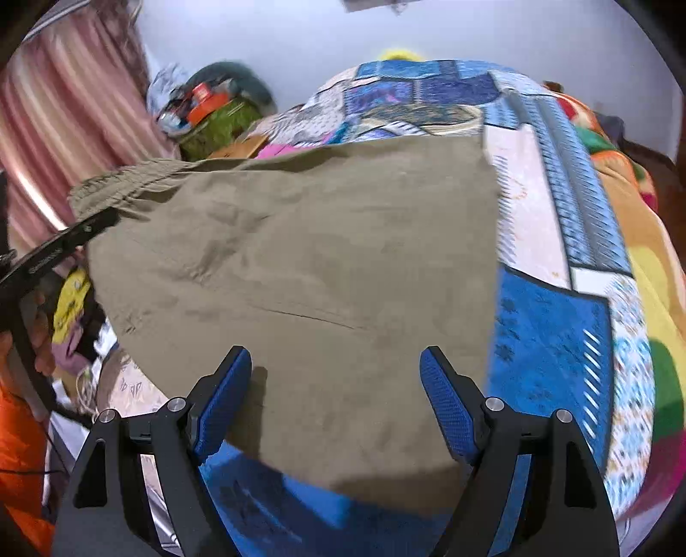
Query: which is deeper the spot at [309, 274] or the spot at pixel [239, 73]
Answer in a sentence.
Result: In this photo, of the spot at [309, 274] and the spot at pixel [239, 73], the more distant one is the spot at pixel [239, 73].
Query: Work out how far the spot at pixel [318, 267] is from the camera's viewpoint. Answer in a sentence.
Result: The spot at pixel [318, 267] lies at roughly 6.9 in from the camera.
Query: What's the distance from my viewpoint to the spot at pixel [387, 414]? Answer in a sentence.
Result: The spot at pixel [387, 414] is at a depth of 4.7 in.
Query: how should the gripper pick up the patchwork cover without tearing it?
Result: pinch an edge gently and lift slowly
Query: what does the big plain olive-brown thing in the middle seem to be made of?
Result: woven fabric, maybe cotton
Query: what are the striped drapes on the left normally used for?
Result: they're hung over a window to block light and give some privacy.
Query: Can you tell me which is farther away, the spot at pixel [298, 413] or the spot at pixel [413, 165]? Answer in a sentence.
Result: Depth comparison of the spot at pixel [298, 413] and the spot at pixel [413, 165]: the farther is the spot at pixel [413, 165].
